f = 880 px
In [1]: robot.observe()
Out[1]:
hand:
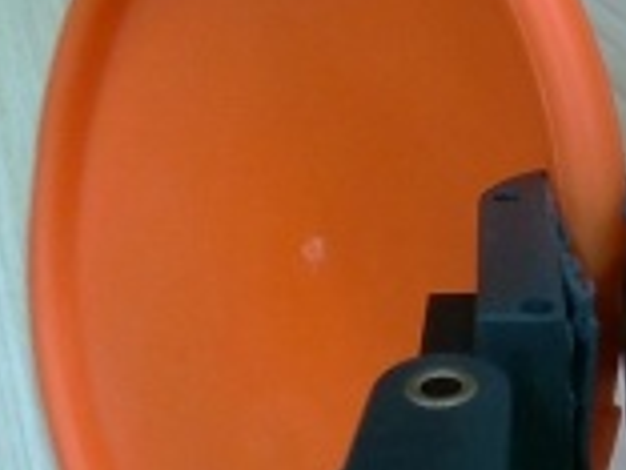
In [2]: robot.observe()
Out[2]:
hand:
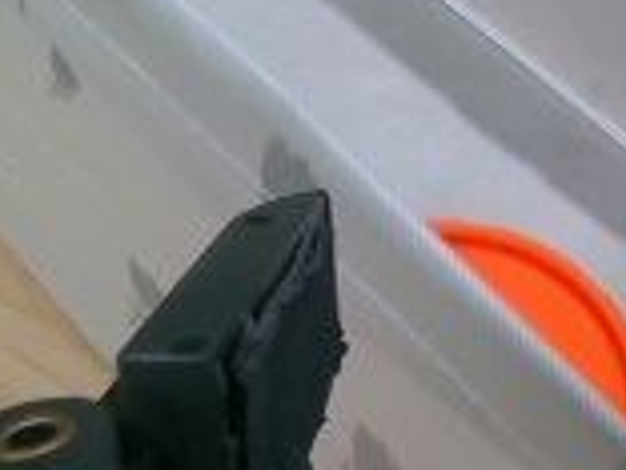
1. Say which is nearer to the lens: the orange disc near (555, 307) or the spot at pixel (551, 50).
the orange disc near (555, 307)
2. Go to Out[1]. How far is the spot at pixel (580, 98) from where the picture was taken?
around 96 mm
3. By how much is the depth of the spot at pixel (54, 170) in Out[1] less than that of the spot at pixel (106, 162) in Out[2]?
36 mm
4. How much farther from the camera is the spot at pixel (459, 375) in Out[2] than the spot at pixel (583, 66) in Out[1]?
75 mm
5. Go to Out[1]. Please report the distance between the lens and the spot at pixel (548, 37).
around 98 mm
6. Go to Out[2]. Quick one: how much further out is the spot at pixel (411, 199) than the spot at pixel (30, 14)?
around 178 mm
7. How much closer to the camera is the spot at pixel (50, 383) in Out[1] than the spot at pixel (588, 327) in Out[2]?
120 mm
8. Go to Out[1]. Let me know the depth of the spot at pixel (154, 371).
around 200 mm
